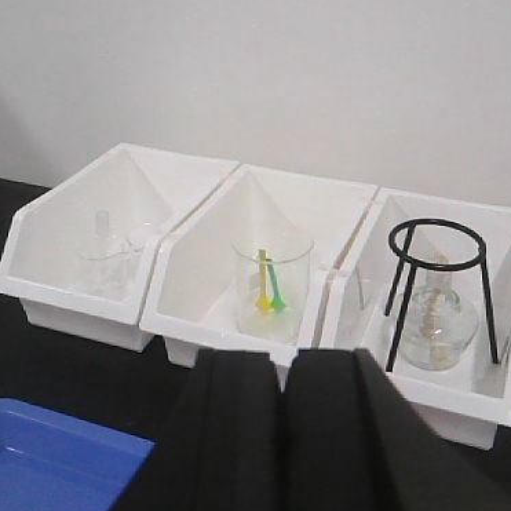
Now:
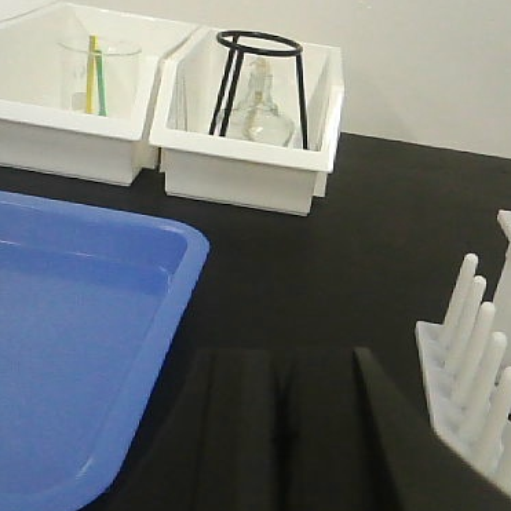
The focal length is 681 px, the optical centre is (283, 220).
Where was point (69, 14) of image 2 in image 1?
[251, 179]
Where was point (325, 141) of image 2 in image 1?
[508, 387]
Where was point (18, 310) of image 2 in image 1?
out of view
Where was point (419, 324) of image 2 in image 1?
out of view
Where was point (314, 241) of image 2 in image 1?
hidden
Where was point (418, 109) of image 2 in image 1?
out of view
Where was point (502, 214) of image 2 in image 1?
out of view
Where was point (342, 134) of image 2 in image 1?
out of view
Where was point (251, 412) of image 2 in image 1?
on the gripper
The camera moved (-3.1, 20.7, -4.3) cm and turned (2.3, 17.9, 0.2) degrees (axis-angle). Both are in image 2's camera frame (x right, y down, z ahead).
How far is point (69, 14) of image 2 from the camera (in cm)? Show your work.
Same point in image 1: (251, 179)
Lens distortion: small
With the camera's turn undone = (251, 179) rotated by (-2.3, -17.9, -0.2) degrees = (27, 205)
Disparity in y = 205 - 14 = 191 px
Pixels from centre = 205 - 220 = -15 px
Depth = (focal length · move down - pixels from centre · move ahead) / disparity = (681 · 20.7 - (-15) · (-4.3)) / 191 = (14096.7 - 64.5) / 191 = 14032.2 / 191 = 73.5 cm
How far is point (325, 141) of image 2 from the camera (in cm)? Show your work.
Same point in image 1: (508, 387)
Lens distortion: small
With the camera's turn undone = (508, 387) rotated by (-2.3, -17.9, -0.2) degrees = (289, 407)
Disparity in y = 407 - 141 = 266 px
Pixels from centre = 407 - 220 = 187 px
Depth = (focal length · move down - pixels from centre · move ahead) / disparity = (681 · 20.7 - 187 · (-4.3)) / 266 = (14096.7 - (-804.1)) / 266 = 14900.8 / 266 = 56.0 cm
